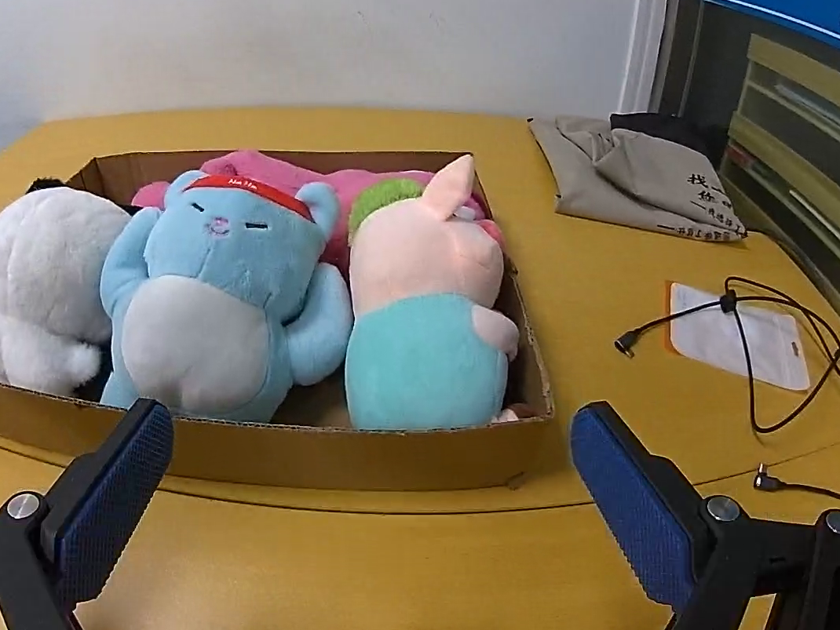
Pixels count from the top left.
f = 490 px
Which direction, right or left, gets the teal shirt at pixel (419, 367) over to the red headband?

left

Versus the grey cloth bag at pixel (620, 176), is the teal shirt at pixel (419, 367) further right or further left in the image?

left

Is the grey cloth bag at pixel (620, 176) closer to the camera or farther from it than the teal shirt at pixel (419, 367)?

farther

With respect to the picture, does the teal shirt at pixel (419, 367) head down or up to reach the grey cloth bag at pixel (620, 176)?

up

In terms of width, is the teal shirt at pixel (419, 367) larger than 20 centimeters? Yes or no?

no

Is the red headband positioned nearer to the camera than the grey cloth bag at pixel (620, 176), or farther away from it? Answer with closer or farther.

closer

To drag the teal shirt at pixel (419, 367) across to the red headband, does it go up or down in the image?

up

